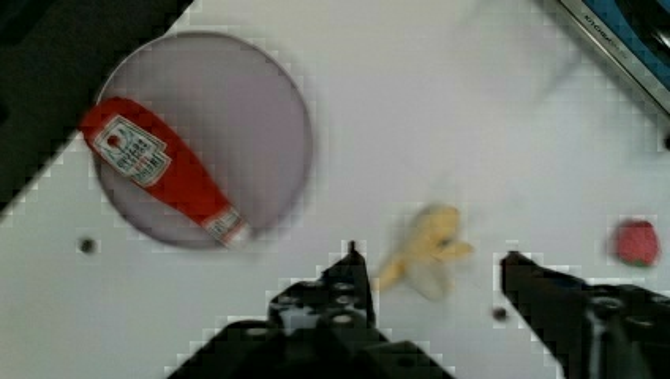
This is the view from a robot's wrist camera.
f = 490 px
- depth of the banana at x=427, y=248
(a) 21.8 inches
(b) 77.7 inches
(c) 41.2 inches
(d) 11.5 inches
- a
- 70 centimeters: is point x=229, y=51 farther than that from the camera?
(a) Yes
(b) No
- b
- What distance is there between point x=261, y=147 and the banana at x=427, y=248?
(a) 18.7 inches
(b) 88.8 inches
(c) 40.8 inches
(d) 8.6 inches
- d
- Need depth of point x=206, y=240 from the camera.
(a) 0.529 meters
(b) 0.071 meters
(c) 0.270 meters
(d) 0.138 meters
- a
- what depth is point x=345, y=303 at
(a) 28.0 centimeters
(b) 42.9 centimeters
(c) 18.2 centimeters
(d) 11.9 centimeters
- d
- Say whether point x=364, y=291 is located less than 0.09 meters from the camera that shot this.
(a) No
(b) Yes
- a
